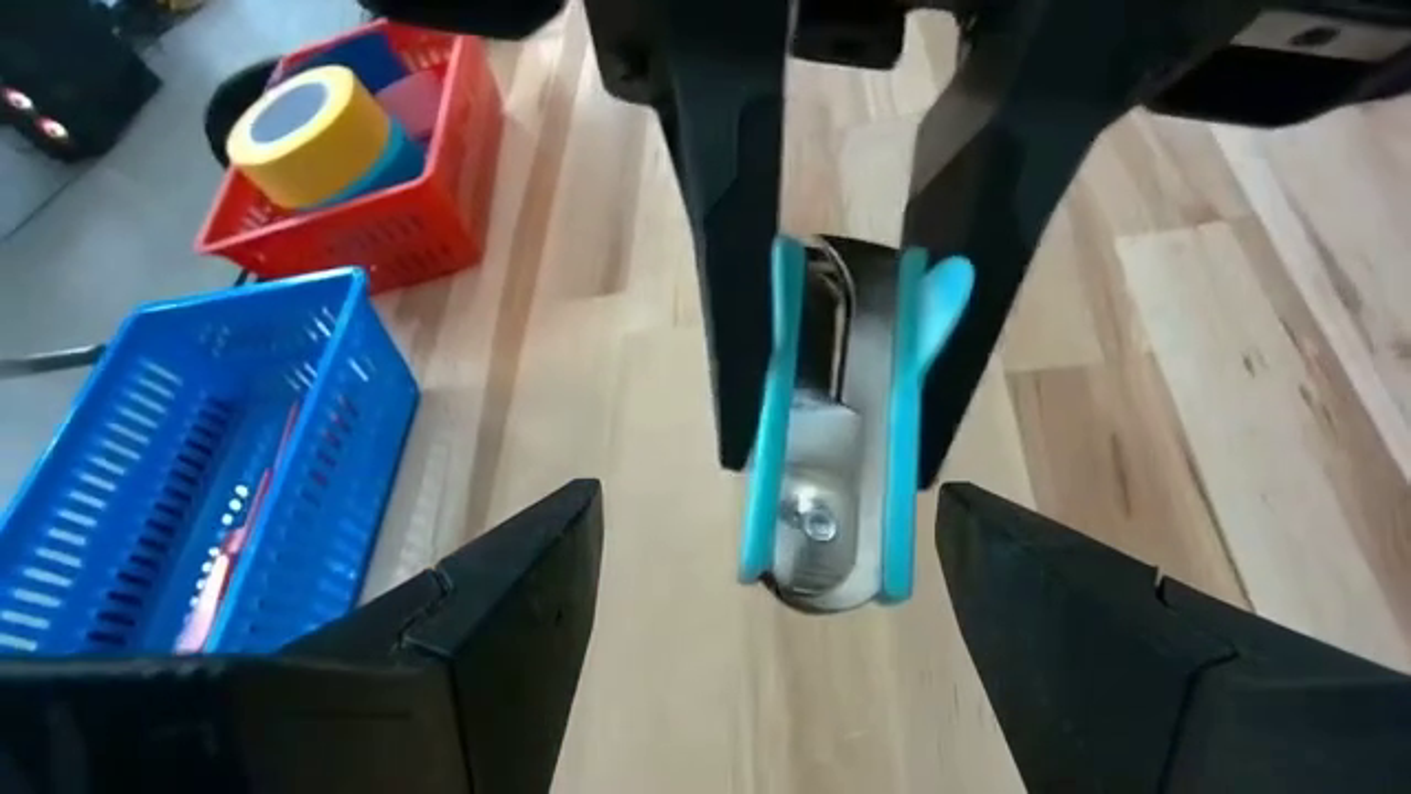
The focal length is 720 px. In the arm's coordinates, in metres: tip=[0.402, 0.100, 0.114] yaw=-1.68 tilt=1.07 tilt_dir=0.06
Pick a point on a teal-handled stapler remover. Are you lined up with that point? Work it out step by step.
Teal-handled stapler remover: at (869, 307)
Going straight down, the gripper lands at: (776, 529)
Error right in the picture ≈ 0.020 m
Error up in the picture ≈ 0.023 m
Picture right, in the arm's axes = (cos(yaw), sin(yaw)) = (cos(-1.68), sin(-1.68)) = (-0.109, -0.994)
Picture up, in the arm's axes = (-sin(yaw), cos(yaw)) = (0.994, -0.109)
Move = error right × picture right + error up × picture up = 0.020 × (-0.109, -0.994) + 0.023 × (0.994, -0.109) = (0.021, -0.022) m
Goal = tip + move = (0.402, 0.100) + (0.021, -0.022) = (0.423, 0.078) m
Length of the move = √(0.021² + (-0.022)²) = 0.030 m
Lined up (within 0.02 m)? 0.030 ≥ 0.02, so no
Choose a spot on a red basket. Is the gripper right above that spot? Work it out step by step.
Red basket: at (408, 230)
Going straight down, the gripper lands at: (776, 529)
Error right in the picture ≈ -0.159 m
Error up in the picture ≈ 0.194 m
Picture right, in the arm's axes = (cos(yaw), sin(yaw)) = (cos(-1.68), sin(-1.68)) = (-0.109, -0.994)
Picture up, in the arm's axes = (-sin(yaw), cos(yaw)) = (0.994, -0.109)
Move = error right × picture right + error up × picture up = -0.159 × (-0.109, -0.994) + 0.194 × (0.994, -0.109) = (0.210, 0.137) m
Goal = tip + move = (0.402, 0.100) + (0.210, 0.137) = (0.612, 0.237) m
Length of the move = √(0.210² + 0.137²) = 0.251 m
Lined up (within 0.02 m)? 0.251 ≥ 0.02, so no
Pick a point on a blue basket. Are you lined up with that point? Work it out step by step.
Blue basket: at (135, 497)
Going straight down, the gripper lands at: (776, 529)
Error right in the picture ≈ -0.257 m
Error up in the picture ≈ 0.088 m
Picture right, in the arm's axes = (cos(yaw), sin(yaw)) = (cos(-1.68), sin(-1.68)) = (-0.109, -0.994)
Picture up, in the arm's axes = (-sin(yaw), cos(yaw)) = (0.994, -0.109)
Move = error right × picture right + error up × picture up = -0.257 × (-0.109, -0.994) + 0.088 × (0.994, -0.109) = (0.115, 0.246) m
Goal = tip + move = (0.402, 0.100) + (0.115, 0.246) = (0.517, 0.346) m
Length of the move = √(0.115² + 0.246²) = 0.272 m
Lined up (within 0.02 m)? 0.272 ≥ 0.02, so no
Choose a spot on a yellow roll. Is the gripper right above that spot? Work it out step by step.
Yellow roll: at (305, 142)
Going straight down, the gripper lands at: (776, 529)
Error right in the picture ≈ -0.179 m
Error up in the picture ≈ 0.204 m
Picture right, in the arm's axes = (cos(yaw), sin(yaw)) = (cos(-1.68), sin(-1.68)) = (-0.109, -0.994)
Picture up, in the arm's axes = (-sin(yaw), cos(yaw)) = (0.994, -0.109)
Move = error right × picture right + error up × picture up = -0.179 × (-0.109, -0.994) + 0.204 × (0.994, -0.109) = (0.222, 0.156) m
Goal = tip + move = (0.402, 0.100) + (0.222, 0.156) = (0.624, 0.256) m
Length of the move = √(0.222² + 0.156²) = 0.271 m
Lined up (within 0.02 m)? 0.271 ≥ 0.02, so no
